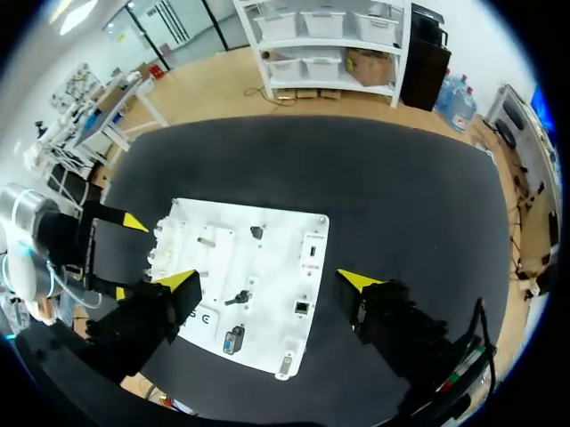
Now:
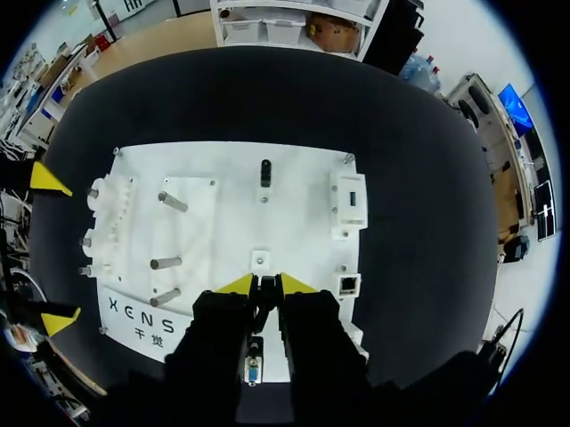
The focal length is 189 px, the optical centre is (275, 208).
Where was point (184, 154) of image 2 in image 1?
[217, 211]
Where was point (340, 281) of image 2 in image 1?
[296, 304]
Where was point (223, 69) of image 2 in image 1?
[247, 141]
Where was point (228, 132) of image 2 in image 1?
[245, 198]
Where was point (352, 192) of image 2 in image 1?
[313, 247]
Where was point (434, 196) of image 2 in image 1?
[410, 246]
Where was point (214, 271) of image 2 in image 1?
[225, 284]
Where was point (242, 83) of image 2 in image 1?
[259, 155]
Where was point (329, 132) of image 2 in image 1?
[314, 198]
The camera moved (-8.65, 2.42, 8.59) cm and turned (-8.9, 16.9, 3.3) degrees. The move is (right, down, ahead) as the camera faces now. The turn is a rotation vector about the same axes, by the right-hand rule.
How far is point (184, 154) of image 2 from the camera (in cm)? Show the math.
In image 1: (217, 211)
Lens distortion: too large to triangulate
Depth by eye ≈ 17.4 cm
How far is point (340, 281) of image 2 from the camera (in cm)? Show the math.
In image 1: (296, 304)
Lens distortion: too large to triangulate
Depth by eye ≈ 14.1 cm
